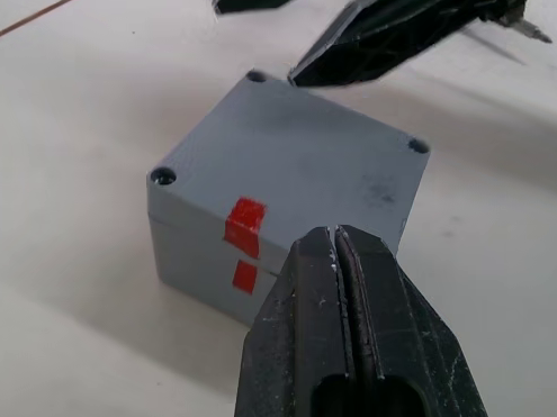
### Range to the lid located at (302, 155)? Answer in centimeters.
Close to 14.7 centimeters.

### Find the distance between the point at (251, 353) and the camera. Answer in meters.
I'd say 0.063 meters.

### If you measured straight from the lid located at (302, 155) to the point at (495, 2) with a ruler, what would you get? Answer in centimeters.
Roughly 8.3 centimeters.

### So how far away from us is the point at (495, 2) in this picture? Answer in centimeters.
Depth: 14.4 centimeters.

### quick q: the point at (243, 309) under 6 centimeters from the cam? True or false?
false

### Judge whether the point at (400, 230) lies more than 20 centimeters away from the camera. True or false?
false

